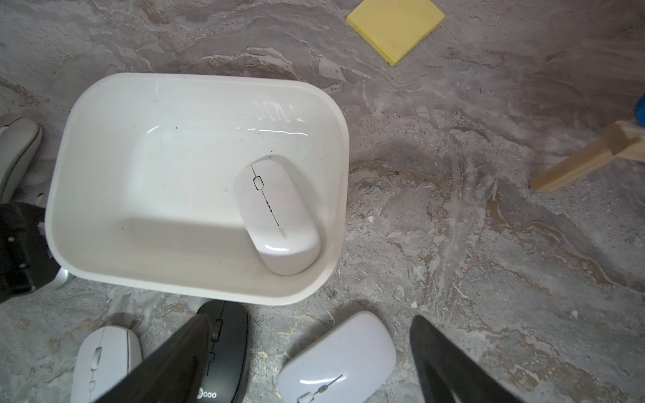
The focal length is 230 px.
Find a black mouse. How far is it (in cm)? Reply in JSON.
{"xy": [225, 381], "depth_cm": 19.5}
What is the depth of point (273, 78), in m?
0.267
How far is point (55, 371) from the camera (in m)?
0.237
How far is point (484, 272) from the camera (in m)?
0.220
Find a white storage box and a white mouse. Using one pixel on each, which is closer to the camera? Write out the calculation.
White storage box: at (162, 137), depth ~ 25.0 cm
White mouse: at (278, 223), depth ~ 20.9 cm
Comparison: 20.9 < 25.0
Answer: white mouse
